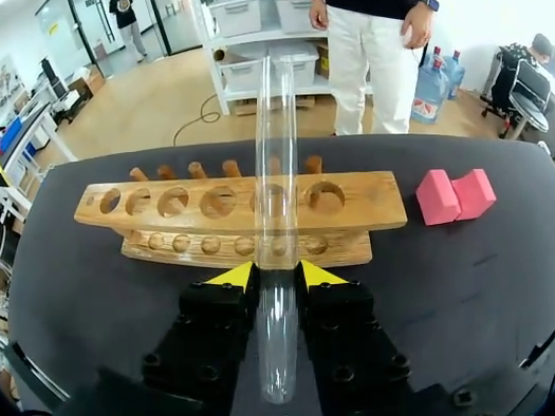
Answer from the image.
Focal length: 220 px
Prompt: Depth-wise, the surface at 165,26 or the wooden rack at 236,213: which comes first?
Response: the wooden rack at 236,213

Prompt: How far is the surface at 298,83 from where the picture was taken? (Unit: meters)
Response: 1.28 meters

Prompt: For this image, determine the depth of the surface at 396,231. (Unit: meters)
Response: 0.19 meters

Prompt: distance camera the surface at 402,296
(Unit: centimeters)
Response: 16 centimeters

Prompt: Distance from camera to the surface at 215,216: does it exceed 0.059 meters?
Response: yes

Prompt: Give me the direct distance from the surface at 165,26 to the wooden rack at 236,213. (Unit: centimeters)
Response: 358 centimeters

